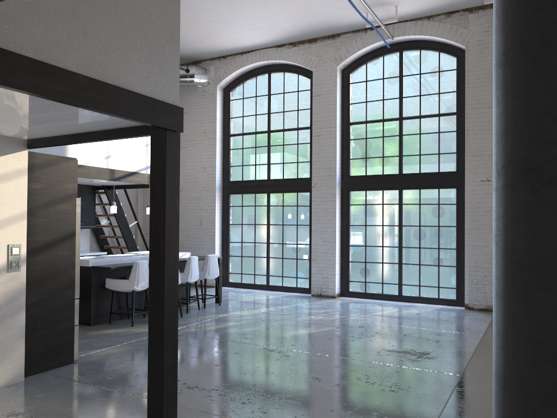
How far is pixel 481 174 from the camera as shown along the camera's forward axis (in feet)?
28.0

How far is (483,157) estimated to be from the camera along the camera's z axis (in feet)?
28.0

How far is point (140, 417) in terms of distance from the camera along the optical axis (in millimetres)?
3716

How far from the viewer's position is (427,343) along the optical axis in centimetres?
611

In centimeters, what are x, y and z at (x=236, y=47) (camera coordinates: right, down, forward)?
(-93, -376, 1075)

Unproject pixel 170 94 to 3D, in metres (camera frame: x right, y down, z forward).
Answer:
(-0.82, -0.92, 3.64)

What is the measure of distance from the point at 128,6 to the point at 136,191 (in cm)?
945

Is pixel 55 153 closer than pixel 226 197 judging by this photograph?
Yes

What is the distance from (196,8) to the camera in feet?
28.9

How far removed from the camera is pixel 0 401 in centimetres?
402

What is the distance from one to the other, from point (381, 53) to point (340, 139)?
73.5 inches

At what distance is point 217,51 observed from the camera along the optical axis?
11.0 m

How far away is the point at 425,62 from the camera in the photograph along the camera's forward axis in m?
9.37

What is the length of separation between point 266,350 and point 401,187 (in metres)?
5.03

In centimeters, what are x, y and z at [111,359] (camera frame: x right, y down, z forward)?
(-183, 157, 529)

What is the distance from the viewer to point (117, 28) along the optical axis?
3.19 meters

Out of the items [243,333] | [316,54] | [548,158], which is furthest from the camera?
[316,54]

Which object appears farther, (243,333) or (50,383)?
(243,333)

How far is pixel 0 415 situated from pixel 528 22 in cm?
427

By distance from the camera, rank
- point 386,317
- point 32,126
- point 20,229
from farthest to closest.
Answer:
point 386,317 > point 20,229 > point 32,126

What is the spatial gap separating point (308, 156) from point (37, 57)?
26.6ft

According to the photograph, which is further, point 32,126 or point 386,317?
point 386,317

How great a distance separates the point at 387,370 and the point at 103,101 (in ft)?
12.3
